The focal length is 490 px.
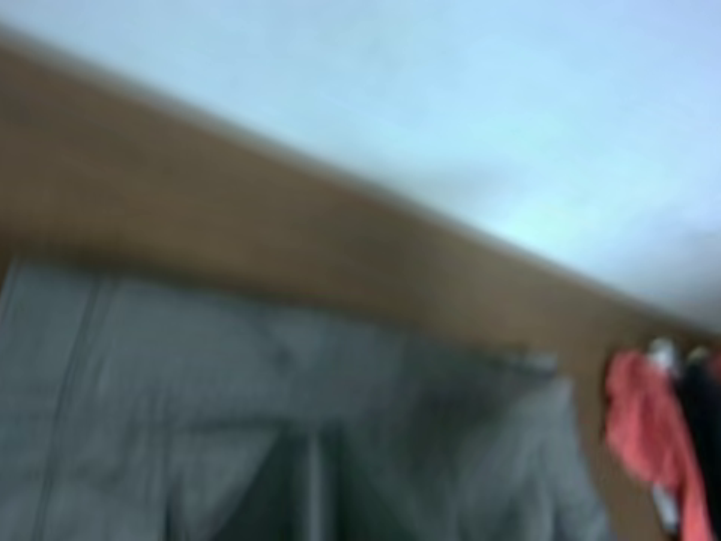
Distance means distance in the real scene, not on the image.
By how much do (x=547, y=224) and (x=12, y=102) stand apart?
530 millimetres

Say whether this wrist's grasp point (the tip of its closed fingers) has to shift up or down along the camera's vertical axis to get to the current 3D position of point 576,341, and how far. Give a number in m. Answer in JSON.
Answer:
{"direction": "down", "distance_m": 0.052}

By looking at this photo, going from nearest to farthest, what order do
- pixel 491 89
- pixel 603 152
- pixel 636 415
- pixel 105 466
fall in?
1. pixel 105 466
2. pixel 491 89
3. pixel 603 152
4. pixel 636 415

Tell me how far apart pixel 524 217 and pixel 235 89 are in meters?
0.354

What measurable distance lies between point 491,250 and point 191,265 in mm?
364

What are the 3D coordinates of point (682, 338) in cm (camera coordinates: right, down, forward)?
(52.0, 11.1, 83.1)

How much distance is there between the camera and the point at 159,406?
0.867 feet

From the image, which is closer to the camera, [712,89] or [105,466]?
[105,466]

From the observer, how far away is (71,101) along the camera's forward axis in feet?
1.033

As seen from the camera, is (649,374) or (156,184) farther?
(649,374)

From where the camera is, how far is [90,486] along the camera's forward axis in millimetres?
228

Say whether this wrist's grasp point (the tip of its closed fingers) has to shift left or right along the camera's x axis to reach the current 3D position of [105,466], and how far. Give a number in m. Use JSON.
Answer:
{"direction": "left", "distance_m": 0.120}

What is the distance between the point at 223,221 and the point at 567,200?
1.239ft

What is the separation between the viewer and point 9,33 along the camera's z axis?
305 millimetres

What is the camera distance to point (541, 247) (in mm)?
632

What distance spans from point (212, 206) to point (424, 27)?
19.6 centimetres

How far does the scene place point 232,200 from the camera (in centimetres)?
36.7

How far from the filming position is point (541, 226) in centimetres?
58.8

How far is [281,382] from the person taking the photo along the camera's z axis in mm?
322

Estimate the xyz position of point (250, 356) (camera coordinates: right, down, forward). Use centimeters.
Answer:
(-7.2, 5.6, 31.3)

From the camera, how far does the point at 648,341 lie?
2.421 ft

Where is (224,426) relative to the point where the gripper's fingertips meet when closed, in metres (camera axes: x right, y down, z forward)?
(-0.072, 0.058, 0.188)

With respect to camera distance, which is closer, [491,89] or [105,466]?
[105,466]

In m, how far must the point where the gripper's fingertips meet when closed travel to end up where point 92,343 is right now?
0.210

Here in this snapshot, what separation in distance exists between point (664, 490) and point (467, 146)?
45.7cm

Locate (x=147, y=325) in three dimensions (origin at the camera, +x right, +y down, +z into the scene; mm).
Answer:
(-125, 32, 278)

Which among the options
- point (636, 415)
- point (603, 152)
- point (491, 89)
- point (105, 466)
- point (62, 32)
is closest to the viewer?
point (105, 466)
